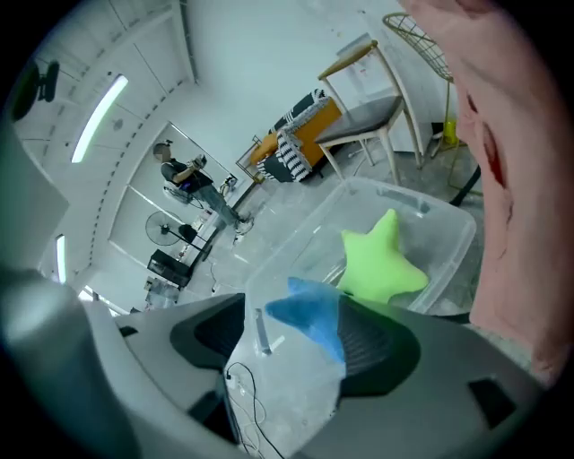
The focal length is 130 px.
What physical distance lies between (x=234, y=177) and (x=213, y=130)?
1.174 metres

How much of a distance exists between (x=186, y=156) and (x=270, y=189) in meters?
2.231

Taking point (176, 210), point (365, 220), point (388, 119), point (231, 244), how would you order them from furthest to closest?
point (176, 210), point (231, 244), point (365, 220), point (388, 119)

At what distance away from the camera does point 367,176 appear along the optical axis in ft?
2.672

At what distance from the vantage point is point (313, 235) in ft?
1.732

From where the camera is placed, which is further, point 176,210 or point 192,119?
point 176,210

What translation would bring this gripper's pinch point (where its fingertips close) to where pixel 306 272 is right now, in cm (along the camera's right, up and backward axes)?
(7.9, -13.7, -48.1)

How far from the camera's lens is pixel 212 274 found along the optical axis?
1768 millimetres

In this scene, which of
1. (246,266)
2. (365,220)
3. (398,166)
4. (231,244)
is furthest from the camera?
(231,244)

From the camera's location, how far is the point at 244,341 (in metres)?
0.706

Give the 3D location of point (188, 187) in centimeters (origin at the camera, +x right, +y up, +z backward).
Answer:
(-117.6, 48.6, -132.6)

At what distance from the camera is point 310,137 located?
976 millimetres

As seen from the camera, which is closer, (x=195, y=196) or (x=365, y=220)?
(x=365, y=220)

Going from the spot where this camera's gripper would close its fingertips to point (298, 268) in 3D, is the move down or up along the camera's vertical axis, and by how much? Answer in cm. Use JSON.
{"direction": "down", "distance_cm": 11.4}

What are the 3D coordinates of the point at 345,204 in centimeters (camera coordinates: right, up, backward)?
(21.5, 9.6, -50.0)

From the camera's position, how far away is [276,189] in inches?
73.37

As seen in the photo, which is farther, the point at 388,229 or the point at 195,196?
the point at 195,196

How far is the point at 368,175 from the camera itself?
0.813m

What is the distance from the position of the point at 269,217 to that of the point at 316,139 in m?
0.995

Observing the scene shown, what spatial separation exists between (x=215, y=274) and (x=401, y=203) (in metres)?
2.019

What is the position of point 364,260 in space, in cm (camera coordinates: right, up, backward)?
(23.9, -9.9, -40.0)

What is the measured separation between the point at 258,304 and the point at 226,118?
3467 mm

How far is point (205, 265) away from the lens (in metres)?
2.276

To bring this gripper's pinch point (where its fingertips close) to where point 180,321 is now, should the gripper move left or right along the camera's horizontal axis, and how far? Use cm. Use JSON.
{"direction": "left", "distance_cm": 3.8}

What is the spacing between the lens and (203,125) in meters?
2.181

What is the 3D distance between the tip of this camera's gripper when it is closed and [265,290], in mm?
479

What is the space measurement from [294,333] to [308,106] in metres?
1.766
